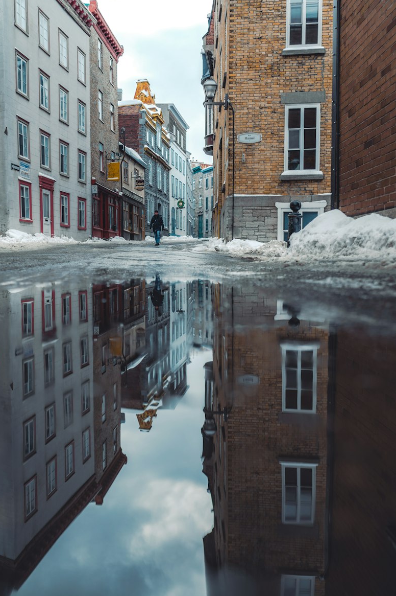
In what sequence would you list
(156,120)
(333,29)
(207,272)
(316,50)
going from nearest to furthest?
(207,272)
(333,29)
(316,50)
(156,120)

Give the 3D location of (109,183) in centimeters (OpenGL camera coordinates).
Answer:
(-567, 735, -3164)

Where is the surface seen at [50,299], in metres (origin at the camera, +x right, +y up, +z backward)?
(-0.93, -0.01, -3.11)

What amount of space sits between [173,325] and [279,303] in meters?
0.80

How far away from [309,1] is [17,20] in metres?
13.1

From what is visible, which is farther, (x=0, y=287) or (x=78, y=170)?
(x=78, y=170)

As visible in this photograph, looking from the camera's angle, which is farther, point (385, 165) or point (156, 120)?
point (156, 120)

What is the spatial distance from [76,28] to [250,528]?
2991 centimetres

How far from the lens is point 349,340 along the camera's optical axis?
182cm

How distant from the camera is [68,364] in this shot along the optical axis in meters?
1.53

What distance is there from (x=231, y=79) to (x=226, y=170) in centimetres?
251

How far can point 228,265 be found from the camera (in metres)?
6.77

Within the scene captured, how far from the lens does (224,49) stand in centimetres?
1471

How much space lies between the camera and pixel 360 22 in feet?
24.4

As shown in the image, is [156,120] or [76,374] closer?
[76,374]

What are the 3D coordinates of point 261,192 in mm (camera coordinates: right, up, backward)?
(1758, 2907, -13647)

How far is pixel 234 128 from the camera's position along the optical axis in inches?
537

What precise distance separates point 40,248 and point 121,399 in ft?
43.1

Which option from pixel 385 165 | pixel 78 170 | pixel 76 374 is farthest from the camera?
pixel 78 170

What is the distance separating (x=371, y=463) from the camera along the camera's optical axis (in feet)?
2.80

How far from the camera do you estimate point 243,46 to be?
13.3 m

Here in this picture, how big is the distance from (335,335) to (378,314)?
1.83 feet

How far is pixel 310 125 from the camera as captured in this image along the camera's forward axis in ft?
44.3
